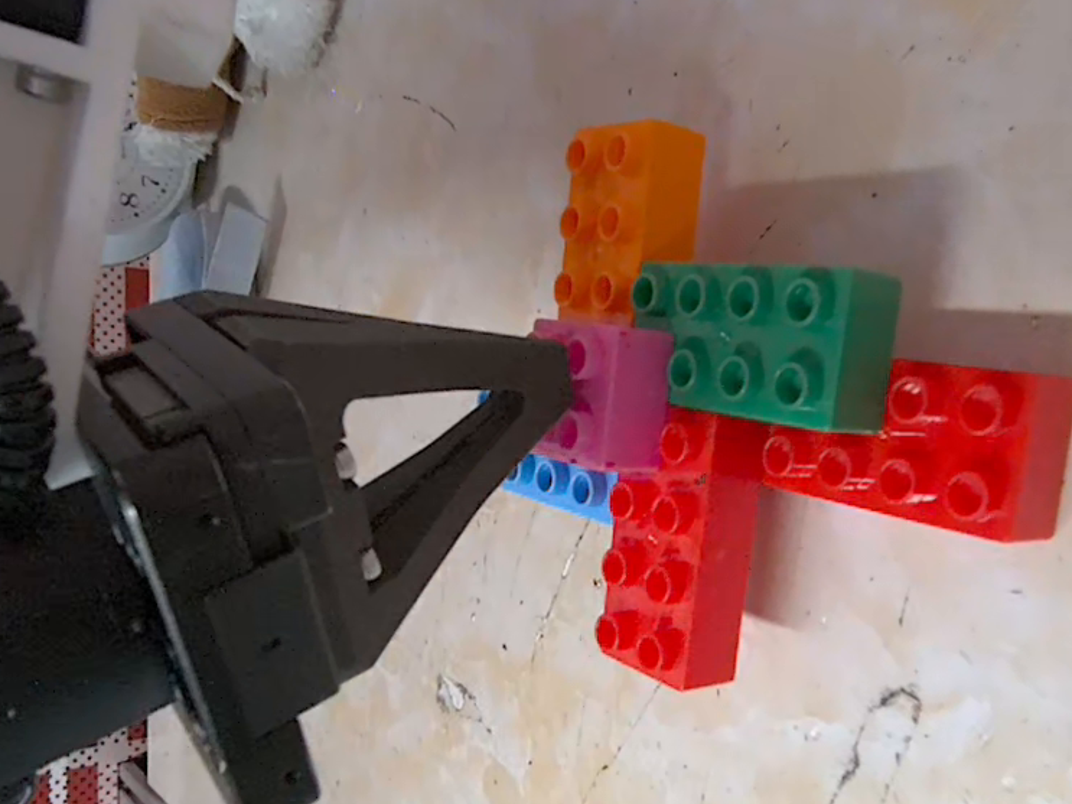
Estimate the physical length of the green brick near (785,334) from the picture.
[A] 0.401 m
[B] 0.199 m
[C] 0.099 m
[D] 0.049 m
Answer:
[D] 0.049 m
nearer the camera? the orange brick near (631,165) or the green brick near (785,334)
[A] the green brick
[B] the orange brick
Answer:
[A] the green brick
How far is the pink square brick near (612,425) from where the picture was taken?
[A] 0.153 m
[B] 0.493 m
[C] 0.226 m
[D] 0.334 m
Answer:
[C] 0.226 m
